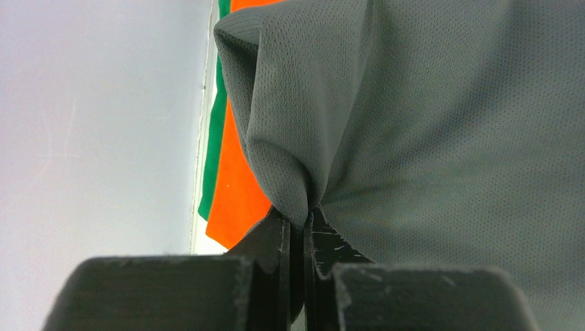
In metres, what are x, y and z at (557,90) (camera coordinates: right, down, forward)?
(0.109, -0.031, 0.123)

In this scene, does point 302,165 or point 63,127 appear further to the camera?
point 63,127

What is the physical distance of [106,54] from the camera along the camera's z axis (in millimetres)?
266

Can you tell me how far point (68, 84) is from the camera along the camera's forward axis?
24.7 centimetres

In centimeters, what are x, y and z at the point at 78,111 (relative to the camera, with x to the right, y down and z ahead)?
(-19.1, -4.7, 25.8)

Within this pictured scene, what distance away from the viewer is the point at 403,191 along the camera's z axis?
0.508ft

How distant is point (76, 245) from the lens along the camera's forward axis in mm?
285

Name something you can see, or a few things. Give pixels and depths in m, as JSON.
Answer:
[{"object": "dark olive-grey t-shirt", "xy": [427, 124], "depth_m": 0.146}, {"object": "orange t-shirt", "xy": [232, 185], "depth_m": 0.235}]

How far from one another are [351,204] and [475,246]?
0.062m

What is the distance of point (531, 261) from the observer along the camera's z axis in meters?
0.131

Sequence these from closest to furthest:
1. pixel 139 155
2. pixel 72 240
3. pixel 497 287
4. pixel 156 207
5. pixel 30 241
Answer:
pixel 497 287 → pixel 30 241 → pixel 72 240 → pixel 139 155 → pixel 156 207

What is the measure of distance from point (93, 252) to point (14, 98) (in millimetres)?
160

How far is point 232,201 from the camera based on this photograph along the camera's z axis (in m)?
0.237

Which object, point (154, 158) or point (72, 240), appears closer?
point (72, 240)

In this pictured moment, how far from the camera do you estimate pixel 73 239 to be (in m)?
0.281

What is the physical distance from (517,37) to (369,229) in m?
0.110

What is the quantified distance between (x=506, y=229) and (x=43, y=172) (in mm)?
329

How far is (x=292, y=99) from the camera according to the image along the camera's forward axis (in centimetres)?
10.4
